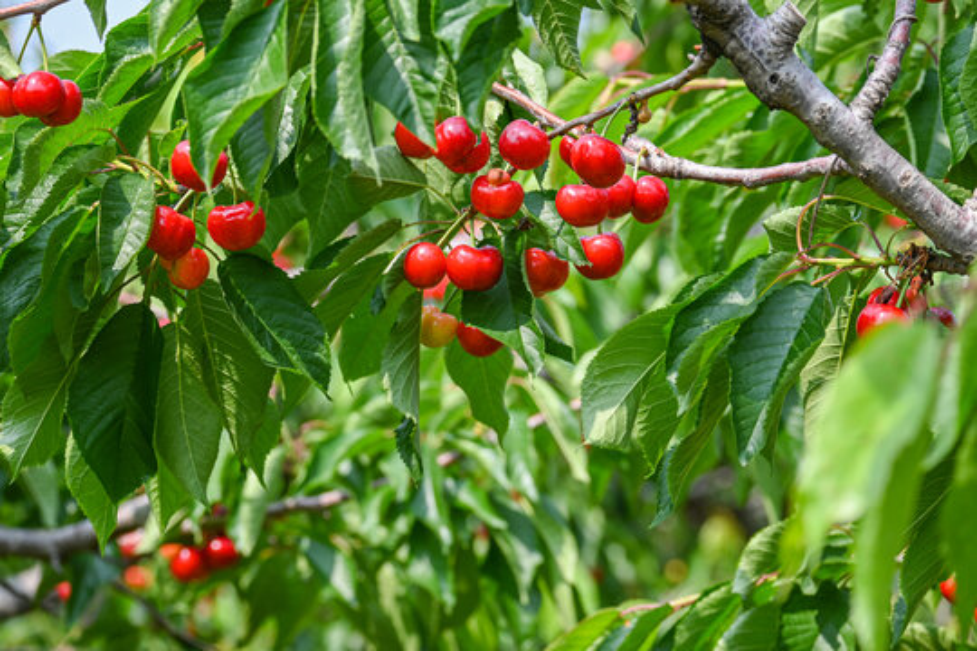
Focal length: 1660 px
The estimated distance from the cluster of cherries at column 507, row 203 to the cherry at column 236, row 225 is 10.4 cm.
The depth of the cherry at column 236, row 225 is 63.4 cm.
The real width of the cherry at column 236, row 225 is roughly 2.2 cm.
End to end, the green leaf at column 118, row 400 spans about 7.7 cm.
For the green leaf at column 118, row 400, the width is 3.4 cm.
